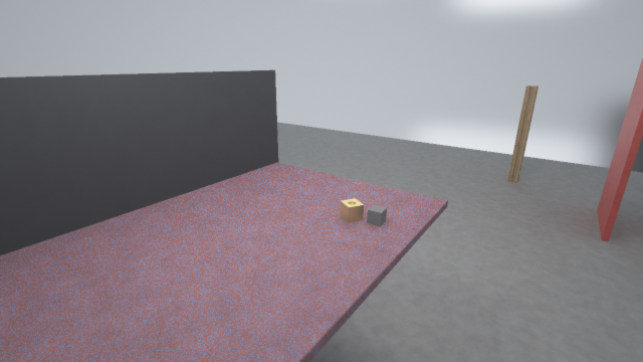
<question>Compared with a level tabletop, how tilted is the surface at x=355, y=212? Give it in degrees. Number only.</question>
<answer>90</answer>
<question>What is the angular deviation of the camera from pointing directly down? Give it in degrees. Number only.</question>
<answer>71</answer>
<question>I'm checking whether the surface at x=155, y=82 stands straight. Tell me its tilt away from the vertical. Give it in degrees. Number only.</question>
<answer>0</answer>
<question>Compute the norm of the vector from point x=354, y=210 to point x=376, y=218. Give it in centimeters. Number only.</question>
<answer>8</answer>
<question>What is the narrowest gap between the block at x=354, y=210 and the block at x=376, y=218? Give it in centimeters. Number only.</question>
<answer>2</answer>
